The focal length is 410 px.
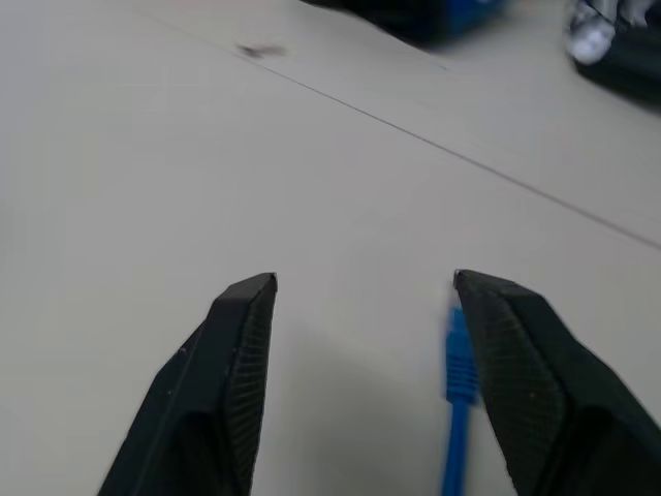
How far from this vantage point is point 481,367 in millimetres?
82

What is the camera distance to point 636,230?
16.9 cm

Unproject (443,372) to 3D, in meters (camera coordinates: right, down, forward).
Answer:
(0.034, 0.036, 0.118)

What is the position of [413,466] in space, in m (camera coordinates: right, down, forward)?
(0.022, 0.054, 0.100)

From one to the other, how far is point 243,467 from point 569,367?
2.16 inches

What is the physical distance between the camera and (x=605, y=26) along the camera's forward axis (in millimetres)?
237

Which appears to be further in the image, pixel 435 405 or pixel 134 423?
pixel 435 405

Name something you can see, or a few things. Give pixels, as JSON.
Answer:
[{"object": "blue Ethernet cable", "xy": [457, 414]}]

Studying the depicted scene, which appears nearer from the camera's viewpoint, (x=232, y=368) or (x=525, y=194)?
(x=232, y=368)

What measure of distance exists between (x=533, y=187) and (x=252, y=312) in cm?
15.6

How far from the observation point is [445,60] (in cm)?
25.1

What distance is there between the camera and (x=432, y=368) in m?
0.118

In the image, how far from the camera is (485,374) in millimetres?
80

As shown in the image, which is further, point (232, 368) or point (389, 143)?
point (389, 143)

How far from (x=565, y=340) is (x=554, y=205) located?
0.425 feet

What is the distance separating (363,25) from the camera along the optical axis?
0.279 metres

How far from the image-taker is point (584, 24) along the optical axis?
24.2 cm

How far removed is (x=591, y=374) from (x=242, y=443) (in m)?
0.056
